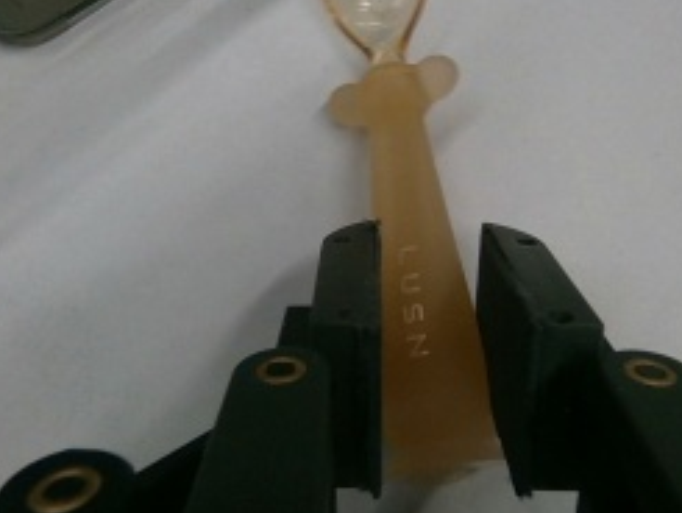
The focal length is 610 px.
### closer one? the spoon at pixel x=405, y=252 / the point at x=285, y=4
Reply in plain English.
Pretty sure it's the spoon at pixel x=405, y=252.

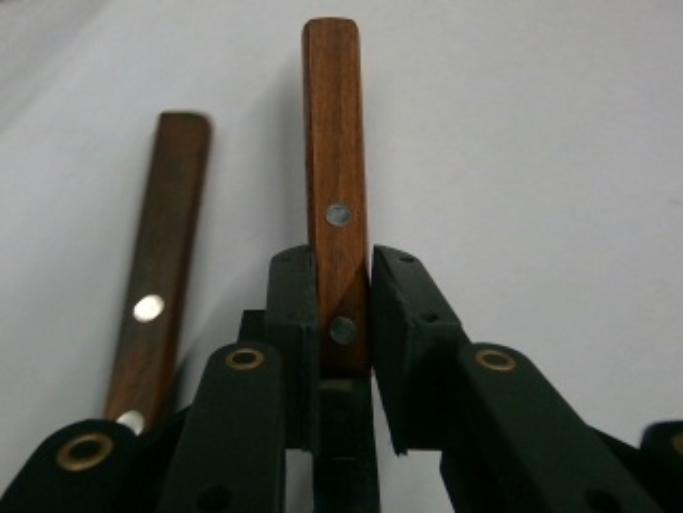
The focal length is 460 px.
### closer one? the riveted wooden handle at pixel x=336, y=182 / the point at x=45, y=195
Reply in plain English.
Pretty sure it's the riveted wooden handle at pixel x=336, y=182.

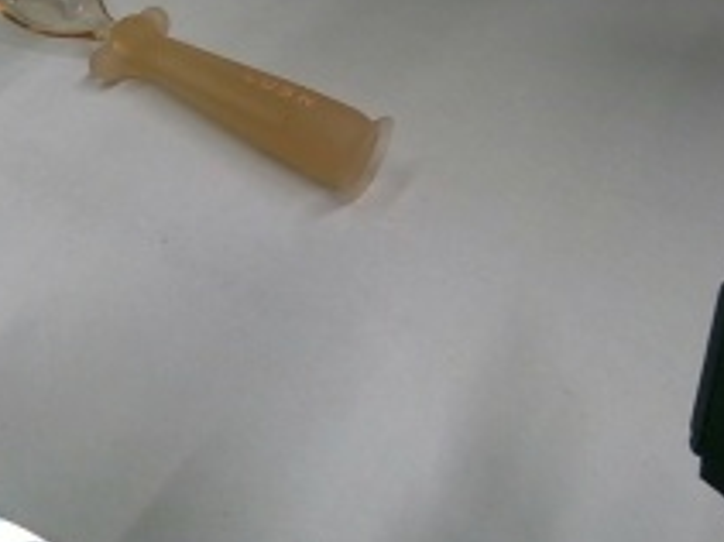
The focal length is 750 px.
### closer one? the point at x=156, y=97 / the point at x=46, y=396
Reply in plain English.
Pretty sure it's the point at x=46, y=396.

